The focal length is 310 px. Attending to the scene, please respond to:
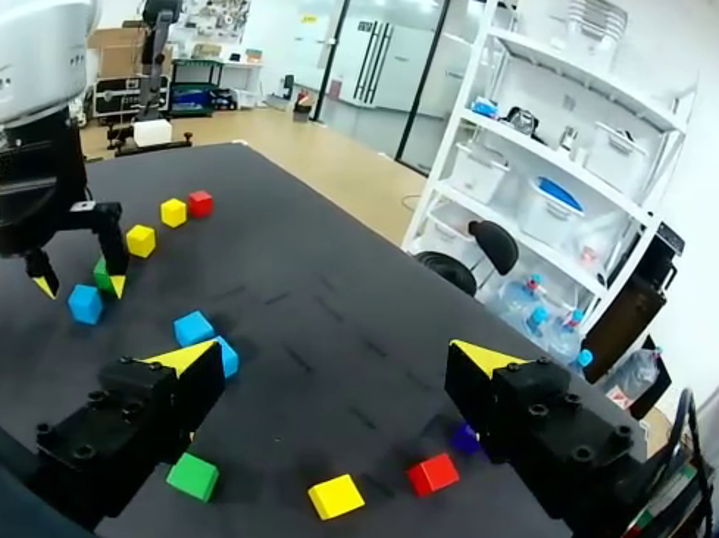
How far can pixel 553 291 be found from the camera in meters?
1.491

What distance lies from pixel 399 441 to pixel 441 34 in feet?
11.622

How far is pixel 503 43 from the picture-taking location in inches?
47.64

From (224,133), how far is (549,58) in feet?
9.864

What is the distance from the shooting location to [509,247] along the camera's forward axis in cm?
113.9

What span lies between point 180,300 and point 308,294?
0.163 m

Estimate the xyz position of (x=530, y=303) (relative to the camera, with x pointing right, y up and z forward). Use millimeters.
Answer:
(742, -166, 1208)

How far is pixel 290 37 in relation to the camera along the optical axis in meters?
3.572

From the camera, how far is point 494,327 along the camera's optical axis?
1.490ft

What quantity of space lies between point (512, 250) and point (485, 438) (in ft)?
3.910

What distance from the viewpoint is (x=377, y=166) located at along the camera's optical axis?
3.174 metres

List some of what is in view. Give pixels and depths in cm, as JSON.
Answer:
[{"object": "lone yellow cube", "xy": [337, 496], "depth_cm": 18.9}, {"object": "small purple cube", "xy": [465, 440], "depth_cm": 26.9}]

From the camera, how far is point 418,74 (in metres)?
2.892

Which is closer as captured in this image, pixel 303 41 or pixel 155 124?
pixel 155 124

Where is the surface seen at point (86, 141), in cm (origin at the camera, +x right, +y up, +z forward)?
(-261.5, 113.4, 190.9)

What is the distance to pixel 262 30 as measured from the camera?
3.212 meters

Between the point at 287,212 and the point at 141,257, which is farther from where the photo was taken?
the point at 287,212

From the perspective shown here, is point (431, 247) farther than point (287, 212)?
Yes
